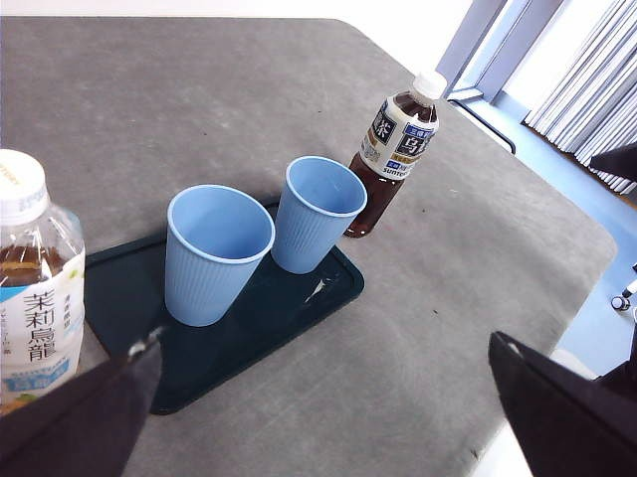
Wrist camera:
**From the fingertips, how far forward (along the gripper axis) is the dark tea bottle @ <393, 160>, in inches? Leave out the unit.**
15.0

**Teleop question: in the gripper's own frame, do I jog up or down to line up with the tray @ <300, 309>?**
down

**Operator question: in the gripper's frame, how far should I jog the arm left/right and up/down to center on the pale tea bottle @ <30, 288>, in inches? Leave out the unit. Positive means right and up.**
-5.2, -0.8

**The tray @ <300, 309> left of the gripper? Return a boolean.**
True

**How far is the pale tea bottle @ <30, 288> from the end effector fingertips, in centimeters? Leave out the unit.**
15.4

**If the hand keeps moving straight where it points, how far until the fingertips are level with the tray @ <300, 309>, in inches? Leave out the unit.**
11.9

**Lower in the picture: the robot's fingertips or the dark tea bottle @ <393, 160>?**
The robot's fingertips

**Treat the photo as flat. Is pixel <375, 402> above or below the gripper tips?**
Below

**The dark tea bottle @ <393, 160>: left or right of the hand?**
right

